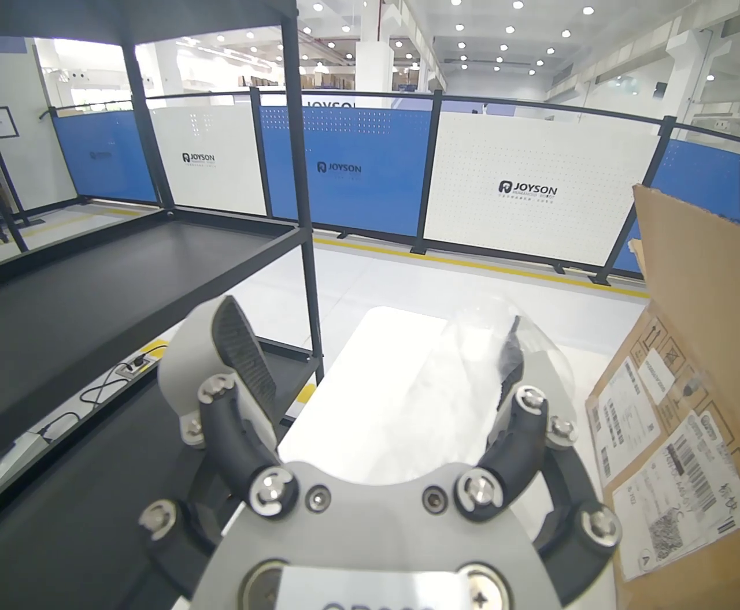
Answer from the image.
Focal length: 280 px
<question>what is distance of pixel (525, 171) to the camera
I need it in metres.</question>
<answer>1.942 metres.</answer>
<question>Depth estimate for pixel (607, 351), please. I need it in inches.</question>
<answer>55.4 inches.</answer>
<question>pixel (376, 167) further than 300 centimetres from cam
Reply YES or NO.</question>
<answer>NO.</answer>
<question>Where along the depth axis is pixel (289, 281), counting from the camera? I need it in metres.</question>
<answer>1.841 metres.</answer>
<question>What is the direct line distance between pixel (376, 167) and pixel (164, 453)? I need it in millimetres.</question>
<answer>2231 millimetres.</answer>
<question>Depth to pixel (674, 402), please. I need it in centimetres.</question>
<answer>20.2 centimetres.</answer>
